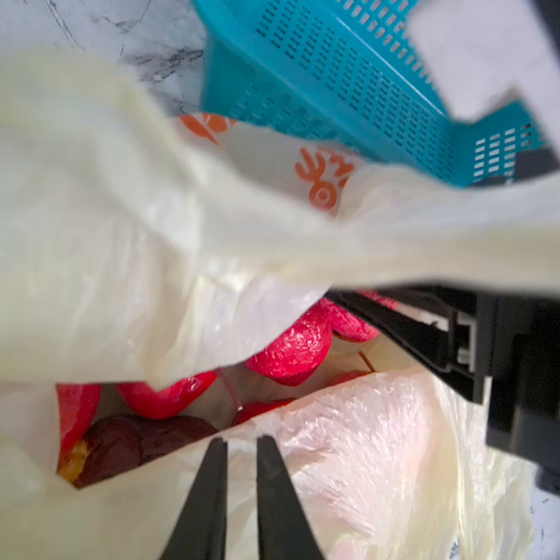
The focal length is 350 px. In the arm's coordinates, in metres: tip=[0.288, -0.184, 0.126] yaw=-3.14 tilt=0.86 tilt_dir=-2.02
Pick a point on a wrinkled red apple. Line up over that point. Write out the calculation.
Wrinkled red apple: at (292, 357)
Where the gripper would land: (160, 415)
Gap right in the image ~ 0.067 m
Gap up in the image ~ 0.026 m
Image right, in the arm's axes = (cos(yaw), sin(yaw)) = (cos(-3.14), sin(-3.14)) = (-1.000, -0.002)
Image up, in the arm's axes = (-sin(yaw), cos(yaw)) = (0.002, -1.000)
Move = gap right * image right + gap up * image up = 0.067 * (-1.000, -0.002) + 0.026 * (0.002, -1.000) = (-0.067, -0.026) m
New position = tip + move = (0.288, -0.184) + (-0.067, -0.026) = (0.221, -0.210) m
Length of the move = sqrt((-0.067)**2 + (-0.026)**2) = 0.072 m
Lined up already (within 0.02 m)? 0.072 >= 0.02, so no
